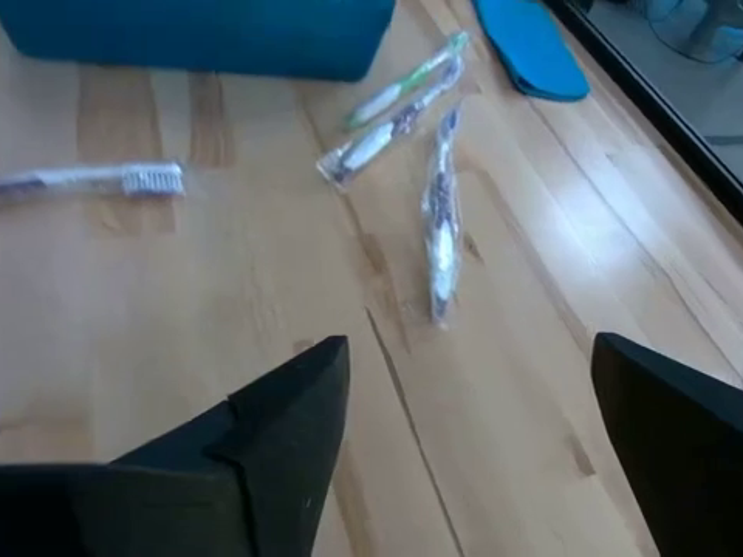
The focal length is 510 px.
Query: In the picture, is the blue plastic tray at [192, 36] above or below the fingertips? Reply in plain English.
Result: The blue plastic tray at [192, 36] appears above the fingertips in the picture.
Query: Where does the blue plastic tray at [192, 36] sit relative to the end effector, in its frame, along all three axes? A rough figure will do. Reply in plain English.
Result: Should be 172 millimeters left, 87 millimeters up and 270 millimeters forward.
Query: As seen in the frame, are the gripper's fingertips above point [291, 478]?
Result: Yes.
